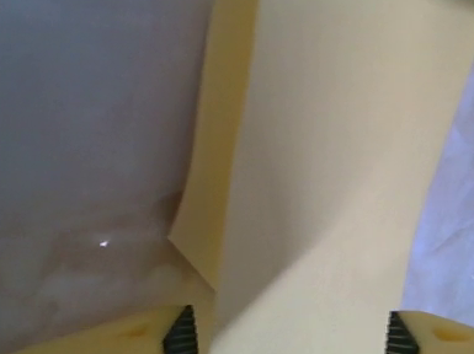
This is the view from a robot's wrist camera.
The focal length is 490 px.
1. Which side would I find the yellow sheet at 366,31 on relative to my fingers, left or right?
Right.
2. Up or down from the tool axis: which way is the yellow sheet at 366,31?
Up.
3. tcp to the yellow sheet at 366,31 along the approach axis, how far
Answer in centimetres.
4.6 cm.
